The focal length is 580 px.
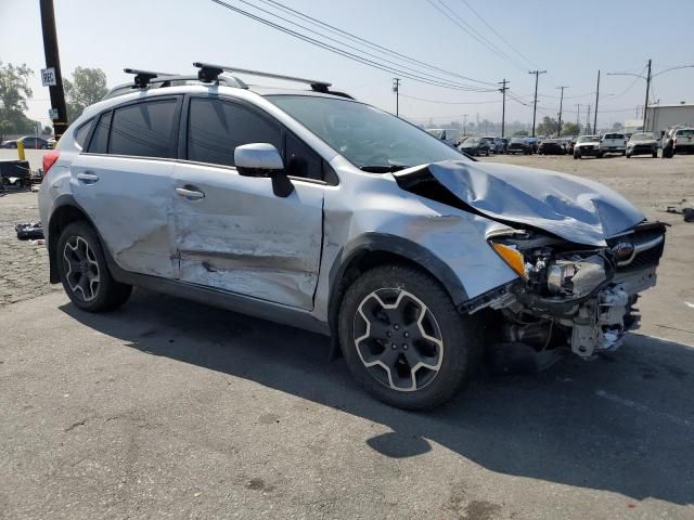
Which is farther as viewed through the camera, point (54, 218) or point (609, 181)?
point (609, 181)

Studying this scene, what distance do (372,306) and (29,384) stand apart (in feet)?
7.42

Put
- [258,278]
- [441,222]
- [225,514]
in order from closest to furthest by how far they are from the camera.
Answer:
1. [225,514]
2. [441,222]
3. [258,278]

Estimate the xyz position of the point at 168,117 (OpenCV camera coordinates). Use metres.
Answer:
(-1.33, -1.06, 4.29)

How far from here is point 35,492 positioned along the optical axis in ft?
8.29

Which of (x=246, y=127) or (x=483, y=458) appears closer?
(x=483, y=458)

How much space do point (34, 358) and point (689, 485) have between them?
4.05 meters

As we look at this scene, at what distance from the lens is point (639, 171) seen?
72.1 feet

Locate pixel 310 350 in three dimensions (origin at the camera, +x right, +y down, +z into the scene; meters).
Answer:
(-0.26, 0.66, 4.18)

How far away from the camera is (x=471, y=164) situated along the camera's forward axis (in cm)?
332

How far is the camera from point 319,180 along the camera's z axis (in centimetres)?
340

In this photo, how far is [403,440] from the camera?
2.93 metres

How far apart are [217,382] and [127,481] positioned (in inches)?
42.1

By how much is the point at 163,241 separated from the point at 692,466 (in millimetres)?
3484

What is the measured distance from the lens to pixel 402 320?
311 cm

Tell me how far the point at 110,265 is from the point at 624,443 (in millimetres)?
3842

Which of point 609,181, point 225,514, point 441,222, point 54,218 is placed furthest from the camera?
point 609,181

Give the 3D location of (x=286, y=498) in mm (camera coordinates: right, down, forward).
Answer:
(-259, 1030, 2482)

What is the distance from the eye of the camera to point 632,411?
10.6 ft

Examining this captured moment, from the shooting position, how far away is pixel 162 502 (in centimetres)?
245

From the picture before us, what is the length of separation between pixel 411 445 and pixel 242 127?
2.28 metres

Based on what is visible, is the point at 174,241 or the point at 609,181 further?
the point at 609,181

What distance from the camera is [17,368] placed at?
390 cm
